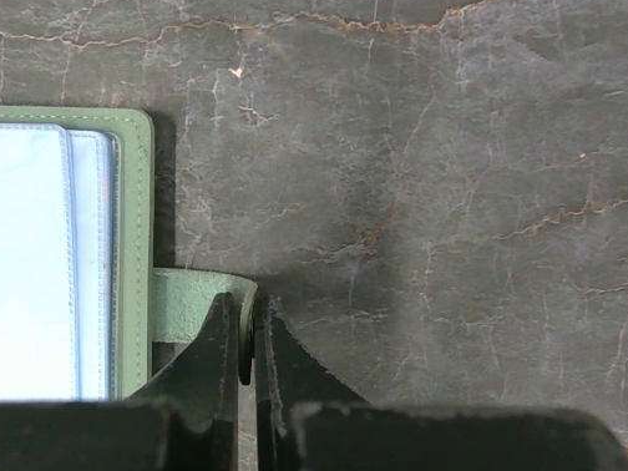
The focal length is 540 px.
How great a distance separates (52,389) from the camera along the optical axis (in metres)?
0.152

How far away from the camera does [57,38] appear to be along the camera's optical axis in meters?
0.140

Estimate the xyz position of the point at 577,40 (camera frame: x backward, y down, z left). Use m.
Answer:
(-0.141, -0.048, -0.065)

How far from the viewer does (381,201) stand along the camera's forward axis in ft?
0.485

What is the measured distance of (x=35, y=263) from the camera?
14.4 cm

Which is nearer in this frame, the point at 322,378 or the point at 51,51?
the point at 322,378

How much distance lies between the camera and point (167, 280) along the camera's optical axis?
0.491 ft

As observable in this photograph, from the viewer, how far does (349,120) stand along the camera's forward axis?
0.474 ft

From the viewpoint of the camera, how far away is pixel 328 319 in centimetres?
15.3

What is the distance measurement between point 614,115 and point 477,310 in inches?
2.37

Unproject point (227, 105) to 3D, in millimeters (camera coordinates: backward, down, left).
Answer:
(-144, -35, 24)

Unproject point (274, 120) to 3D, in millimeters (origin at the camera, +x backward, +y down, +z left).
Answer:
(-144, -31, 11)

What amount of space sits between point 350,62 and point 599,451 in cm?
12.2

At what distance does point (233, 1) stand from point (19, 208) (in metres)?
0.081

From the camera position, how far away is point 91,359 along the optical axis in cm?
15.0

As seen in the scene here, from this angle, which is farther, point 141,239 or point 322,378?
point 141,239

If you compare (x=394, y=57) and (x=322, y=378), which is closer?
(x=322, y=378)

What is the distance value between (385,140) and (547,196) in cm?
4.5

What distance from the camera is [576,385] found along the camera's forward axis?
15.6cm

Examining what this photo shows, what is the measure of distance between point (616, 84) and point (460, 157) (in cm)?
4.1

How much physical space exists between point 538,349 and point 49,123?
5.81 inches
